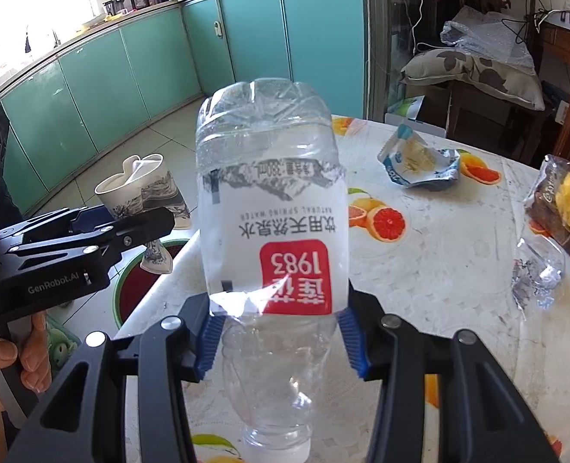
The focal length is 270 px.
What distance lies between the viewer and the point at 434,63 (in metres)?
0.59

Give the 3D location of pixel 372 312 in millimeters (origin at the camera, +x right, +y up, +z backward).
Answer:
(30, -28, -84)

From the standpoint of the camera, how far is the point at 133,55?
3.607 ft

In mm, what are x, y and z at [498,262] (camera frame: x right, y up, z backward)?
(190, -33, -180)

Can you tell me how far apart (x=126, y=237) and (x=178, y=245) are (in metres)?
0.40

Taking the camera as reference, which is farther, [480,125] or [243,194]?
[480,125]

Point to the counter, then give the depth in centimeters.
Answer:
[434,279], 18.5 centimeters

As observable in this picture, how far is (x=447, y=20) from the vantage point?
0.70 meters

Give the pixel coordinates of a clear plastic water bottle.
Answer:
[273, 215]

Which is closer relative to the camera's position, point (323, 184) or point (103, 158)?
point (323, 184)

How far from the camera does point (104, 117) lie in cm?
118.5

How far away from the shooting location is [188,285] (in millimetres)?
209

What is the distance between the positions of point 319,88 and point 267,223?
1.13 m

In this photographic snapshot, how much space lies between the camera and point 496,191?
0.23 meters

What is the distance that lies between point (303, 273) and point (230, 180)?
37mm

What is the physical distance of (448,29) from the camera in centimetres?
53.1

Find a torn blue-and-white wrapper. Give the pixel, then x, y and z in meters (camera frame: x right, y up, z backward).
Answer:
(417, 163), at (0.145, 0.071, -0.257)

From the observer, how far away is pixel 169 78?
4.516 ft

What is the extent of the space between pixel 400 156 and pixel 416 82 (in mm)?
646

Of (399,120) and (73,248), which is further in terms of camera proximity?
(399,120)
